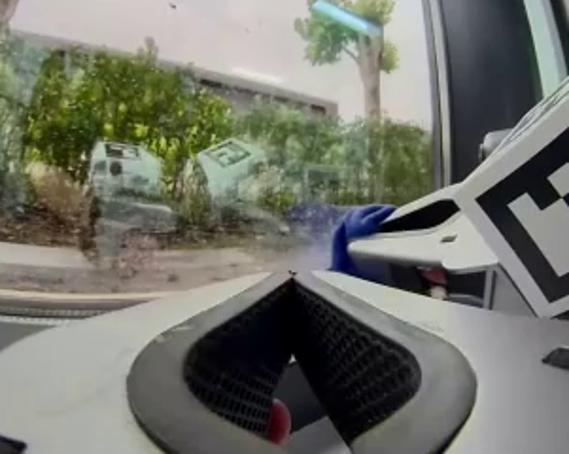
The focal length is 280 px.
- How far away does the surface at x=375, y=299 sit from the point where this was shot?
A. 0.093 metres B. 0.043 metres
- A.
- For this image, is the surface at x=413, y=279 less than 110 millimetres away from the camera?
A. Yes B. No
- B.
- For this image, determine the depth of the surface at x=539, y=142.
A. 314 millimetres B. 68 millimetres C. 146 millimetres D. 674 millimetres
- B.
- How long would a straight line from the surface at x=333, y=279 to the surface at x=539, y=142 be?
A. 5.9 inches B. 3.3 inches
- B.
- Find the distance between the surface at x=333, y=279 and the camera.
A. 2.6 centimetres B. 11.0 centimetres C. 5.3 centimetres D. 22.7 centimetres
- B.
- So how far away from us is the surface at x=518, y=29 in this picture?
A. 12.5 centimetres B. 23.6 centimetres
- B.
